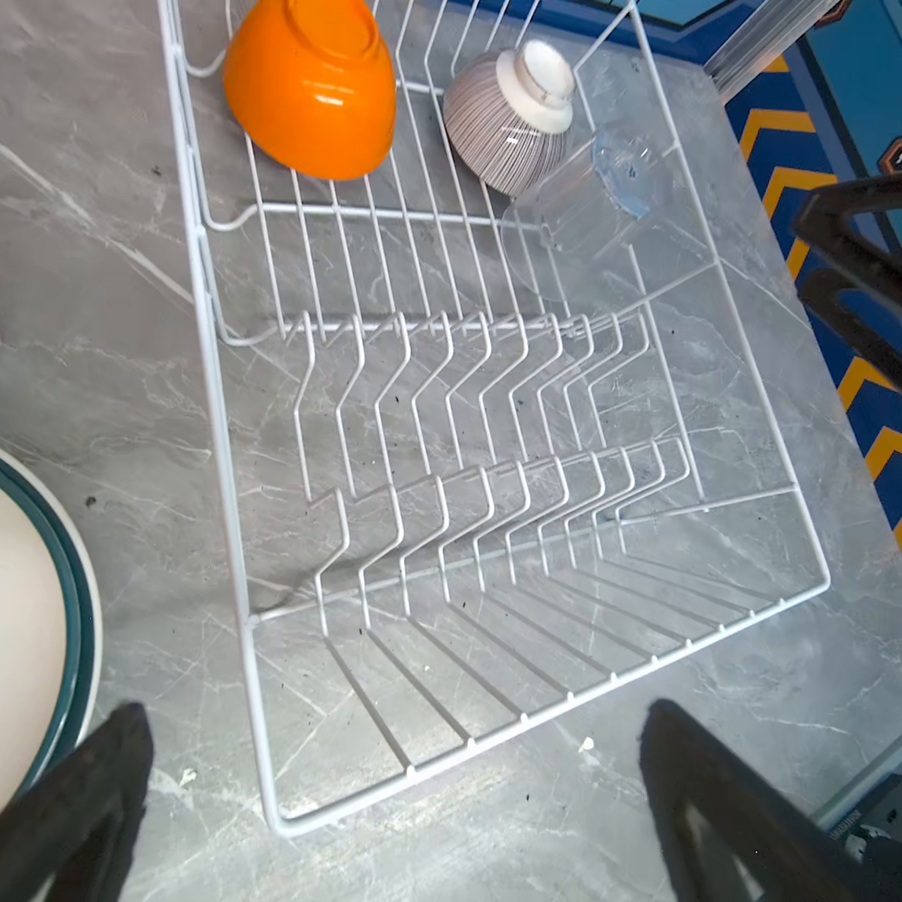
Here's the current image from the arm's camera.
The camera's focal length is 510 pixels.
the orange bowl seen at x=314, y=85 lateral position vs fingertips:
Left 46 mm.
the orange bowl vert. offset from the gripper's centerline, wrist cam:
Up 130 mm.
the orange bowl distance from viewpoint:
295 mm.
